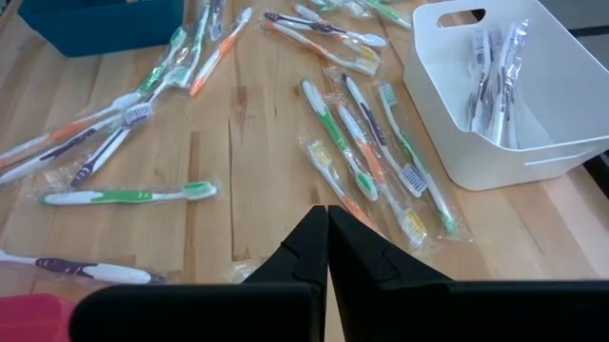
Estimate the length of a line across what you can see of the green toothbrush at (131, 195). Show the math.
Real size ≈ 18.0 cm
Edges: (42, 203), (217, 189)
Size in the image = sqrt((217 - 42)^2 + (203 - 189)^2) = 176 px
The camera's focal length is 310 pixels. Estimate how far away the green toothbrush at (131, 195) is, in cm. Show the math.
Depth = focal length * real size / size in the image = 310 * 18.0 / 176 = 31.7 cm
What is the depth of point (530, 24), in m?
0.33
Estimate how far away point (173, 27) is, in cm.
42.0
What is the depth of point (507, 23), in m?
0.34
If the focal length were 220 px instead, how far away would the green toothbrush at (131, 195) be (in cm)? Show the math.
Depth = focal length * real size / size in the image = 220 * 18.0 / 176 = 22.5 cm
